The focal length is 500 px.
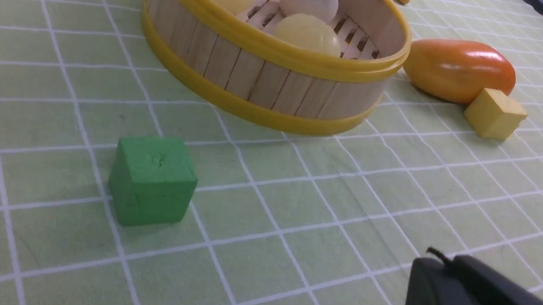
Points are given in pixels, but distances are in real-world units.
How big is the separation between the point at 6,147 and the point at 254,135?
0.16m

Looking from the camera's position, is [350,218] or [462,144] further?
[462,144]

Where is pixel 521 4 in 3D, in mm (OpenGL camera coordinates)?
(446, 265, -933)

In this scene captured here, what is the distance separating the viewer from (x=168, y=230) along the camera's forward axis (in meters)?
0.27

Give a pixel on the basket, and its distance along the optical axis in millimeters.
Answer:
[274,82], 348 millimeters

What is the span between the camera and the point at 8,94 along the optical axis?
0.29 meters

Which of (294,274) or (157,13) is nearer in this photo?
(294,274)

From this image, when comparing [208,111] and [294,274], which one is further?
[208,111]

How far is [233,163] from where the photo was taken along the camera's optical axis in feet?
1.08

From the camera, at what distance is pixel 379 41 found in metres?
0.45

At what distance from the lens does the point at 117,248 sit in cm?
24.9

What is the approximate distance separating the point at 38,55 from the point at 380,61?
23.5 centimetres

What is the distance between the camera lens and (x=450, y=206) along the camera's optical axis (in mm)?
392

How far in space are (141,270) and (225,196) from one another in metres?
0.08

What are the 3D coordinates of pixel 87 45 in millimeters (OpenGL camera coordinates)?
(-130, 75, -353)

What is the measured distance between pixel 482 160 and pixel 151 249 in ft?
1.08

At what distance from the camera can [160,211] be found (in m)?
0.26

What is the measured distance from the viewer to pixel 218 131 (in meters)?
0.34
